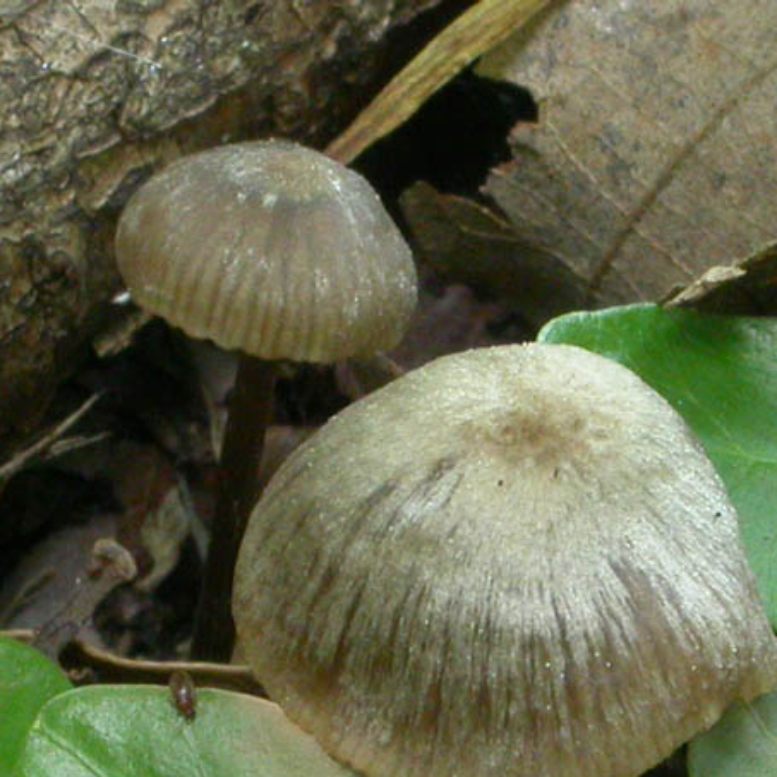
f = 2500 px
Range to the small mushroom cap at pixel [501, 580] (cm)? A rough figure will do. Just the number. 11
